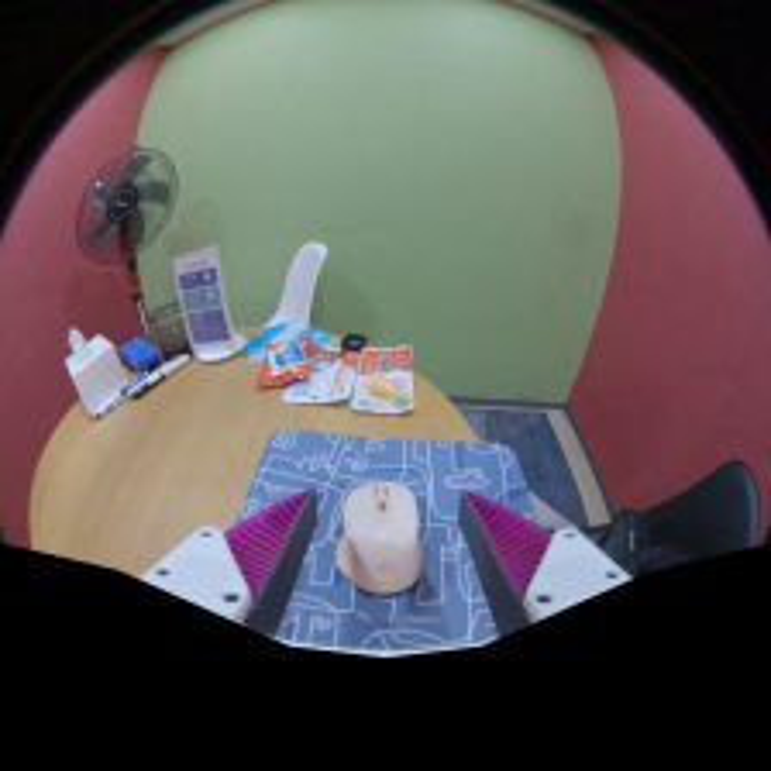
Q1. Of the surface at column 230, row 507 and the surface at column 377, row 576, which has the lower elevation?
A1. the surface at column 230, row 507

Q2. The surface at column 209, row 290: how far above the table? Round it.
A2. 13 centimetres

